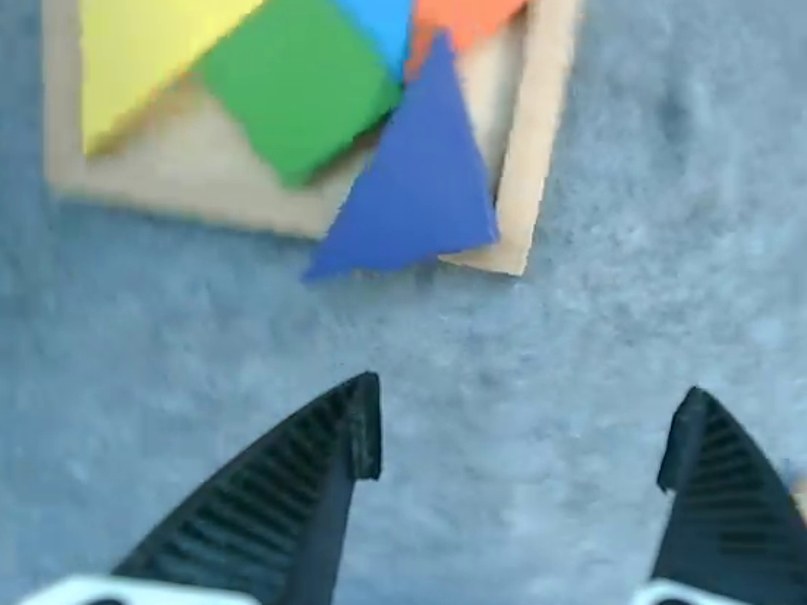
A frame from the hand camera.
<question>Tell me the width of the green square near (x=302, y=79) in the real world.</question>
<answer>4cm wide.</answer>
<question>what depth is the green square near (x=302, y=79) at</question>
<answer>Somewhere near 15cm.</answer>
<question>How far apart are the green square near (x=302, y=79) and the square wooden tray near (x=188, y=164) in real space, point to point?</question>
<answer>roughly 4cm</answer>
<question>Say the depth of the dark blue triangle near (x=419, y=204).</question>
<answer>15cm, roughly.</answer>
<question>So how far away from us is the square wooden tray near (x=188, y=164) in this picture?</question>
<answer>Roughly 16cm from the viewpoint.</answer>
